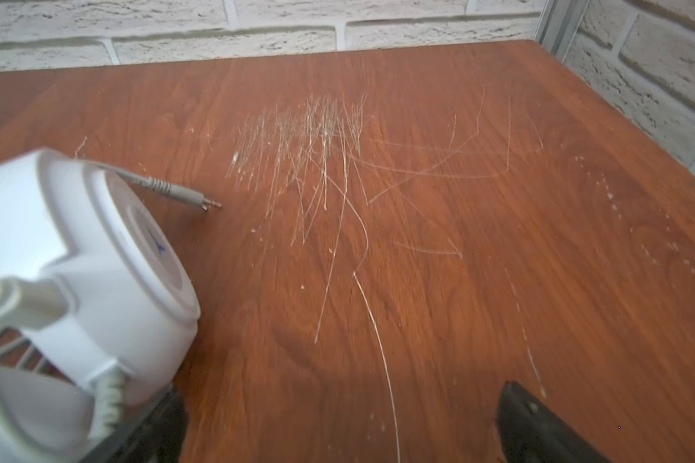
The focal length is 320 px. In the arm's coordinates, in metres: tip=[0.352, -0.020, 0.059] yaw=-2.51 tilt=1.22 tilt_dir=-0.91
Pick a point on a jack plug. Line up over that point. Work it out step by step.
Jack plug: at (199, 201)
Where the gripper would land: (344, 441)
Error right in the picture ≈ -0.097 m
Error up in the picture ≈ 0.130 m
Picture right, in the arm's axes = (cos(yaw), sin(yaw)) = (cos(-2.51), sin(-2.51)) = (-0.807, -0.590)
Picture up, in the arm's axes = (-sin(yaw), cos(yaw)) = (0.590, -0.807)
Move = error right · picture right + error up · picture up = -0.097 · (-0.807, -0.590) + 0.130 · (0.590, -0.807) = (0.155, -0.048) m
New position = tip + move = (0.352, -0.020) + (0.155, -0.048) = (0.507, -0.068) m
Length of the move = √(0.155² + (-0.048)²) = 0.162 m
Lined up before moving (within 0.02 m)? 0.162 ≥ 0.02, so no
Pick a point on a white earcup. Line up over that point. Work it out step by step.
White earcup: at (77, 262)
Where the gripper would land: (344, 441)
Error right in the picture ≈ -0.074 m
Error up in the picture ≈ 0.028 m
Picture right, in the arm's axes = (cos(yaw), sin(yaw)) = (cos(-2.51), sin(-2.51)) = (-0.807, -0.590)
Picture up, in the arm's axes = (-sin(yaw), cos(yaw)) = (0.590, -0.807)
Move = error right · picture right + error up · picture up = -0.074 · (-0.807, -0.590) + 0.028 · (0.590, -0.807) = (0.076, 0.021) m
New position = tip + move = (0.352, -0.020) + (0.076, 0.021) = (0.428, 0.001) m
Length of the move = √(0.076² + 0.021²) = 0.079 m
Lined up before moving (within 0.02 m)? 0.079 ≥ 0.02, so no
